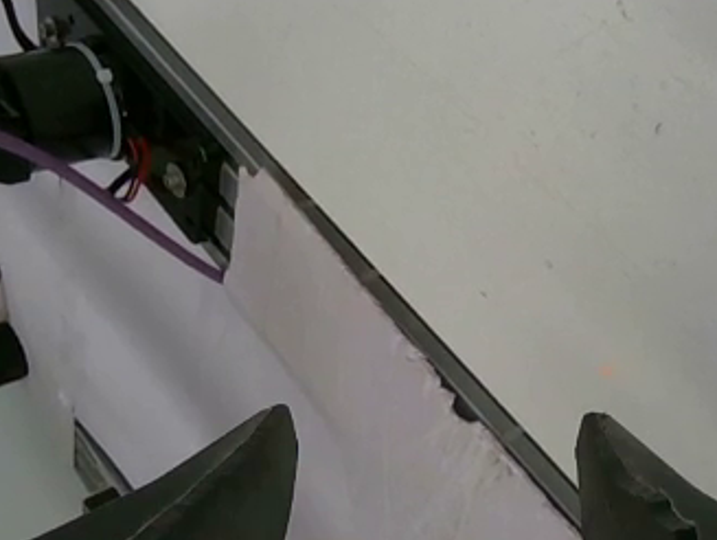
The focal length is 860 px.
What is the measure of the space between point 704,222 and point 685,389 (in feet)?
0.18

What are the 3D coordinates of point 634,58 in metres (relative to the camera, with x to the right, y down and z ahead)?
(0.077, -0.059, 0.235)

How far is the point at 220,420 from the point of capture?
1.930 feet

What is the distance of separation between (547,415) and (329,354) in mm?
139

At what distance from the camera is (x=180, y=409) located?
0.65 meters

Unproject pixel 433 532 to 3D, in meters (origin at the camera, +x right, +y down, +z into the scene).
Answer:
(0.035, 0.124, 0.398)

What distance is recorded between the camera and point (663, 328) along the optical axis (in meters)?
0.25

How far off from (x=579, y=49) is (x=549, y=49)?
0.039ft

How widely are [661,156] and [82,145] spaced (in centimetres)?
34.9

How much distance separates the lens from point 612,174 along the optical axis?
0.25 m

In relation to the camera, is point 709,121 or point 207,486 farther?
point 709,121

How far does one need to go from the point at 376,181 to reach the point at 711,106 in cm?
15.6

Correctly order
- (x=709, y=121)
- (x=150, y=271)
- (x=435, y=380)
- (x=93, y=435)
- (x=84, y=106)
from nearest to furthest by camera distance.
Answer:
(x=709, y=121), (x=435, y=380), (x=84, y=106), (x=150, y=271), (x=93, y=435)

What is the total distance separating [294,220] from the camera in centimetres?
40.5

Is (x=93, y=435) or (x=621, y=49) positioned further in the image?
(x=93, y=435)

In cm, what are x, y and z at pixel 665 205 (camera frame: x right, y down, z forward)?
(8.8, -1.9, 24.0)

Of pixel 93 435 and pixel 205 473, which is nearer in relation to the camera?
pixel 205 473

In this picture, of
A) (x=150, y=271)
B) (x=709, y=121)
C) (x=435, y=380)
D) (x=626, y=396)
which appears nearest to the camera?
(x=709, y=121)

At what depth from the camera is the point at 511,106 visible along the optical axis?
0.913 feet

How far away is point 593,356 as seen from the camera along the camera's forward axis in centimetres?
28.1

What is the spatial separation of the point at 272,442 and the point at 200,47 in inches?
13.13

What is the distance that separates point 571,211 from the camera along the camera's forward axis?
27.0cm

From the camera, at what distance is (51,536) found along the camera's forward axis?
93mm
